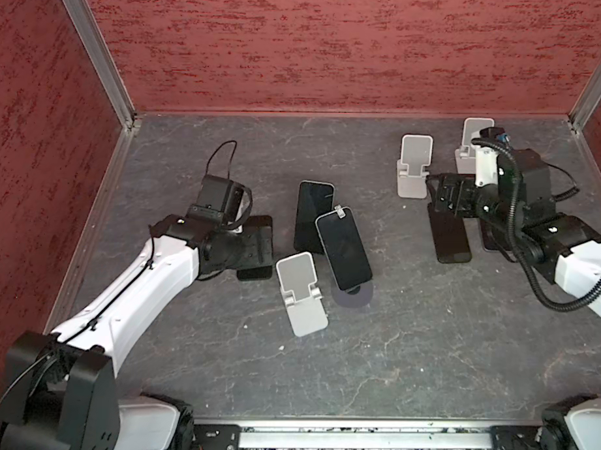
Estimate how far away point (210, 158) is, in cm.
114.8
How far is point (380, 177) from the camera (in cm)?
111.1
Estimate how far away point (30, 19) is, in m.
0.873
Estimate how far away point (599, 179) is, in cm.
117.9
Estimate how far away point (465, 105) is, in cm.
124.3
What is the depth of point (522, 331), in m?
0.885
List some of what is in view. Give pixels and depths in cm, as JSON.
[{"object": "middle black phone with tag", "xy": [449, 235], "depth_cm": 101.4}]
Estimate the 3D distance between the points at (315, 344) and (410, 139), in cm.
46.4
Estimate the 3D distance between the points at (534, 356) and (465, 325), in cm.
12.9
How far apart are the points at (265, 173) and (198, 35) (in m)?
0.349
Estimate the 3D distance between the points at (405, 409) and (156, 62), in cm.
91.8
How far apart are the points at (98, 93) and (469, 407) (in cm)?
104.0
